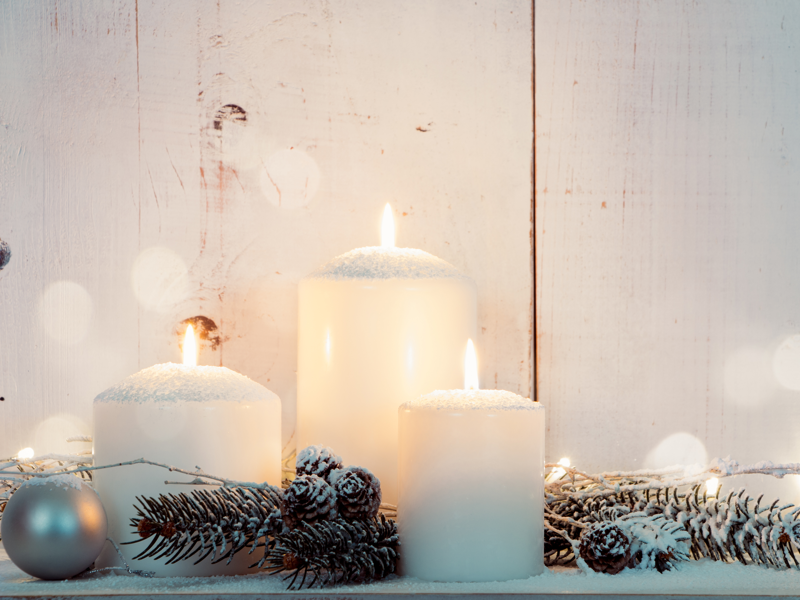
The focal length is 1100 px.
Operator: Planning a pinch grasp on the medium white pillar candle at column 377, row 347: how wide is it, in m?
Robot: Probably around 0.077 m.
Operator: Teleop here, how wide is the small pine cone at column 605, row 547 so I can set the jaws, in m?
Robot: My estimate is 0.021 m.
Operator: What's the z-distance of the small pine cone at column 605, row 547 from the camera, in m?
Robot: Around 0.439 m.
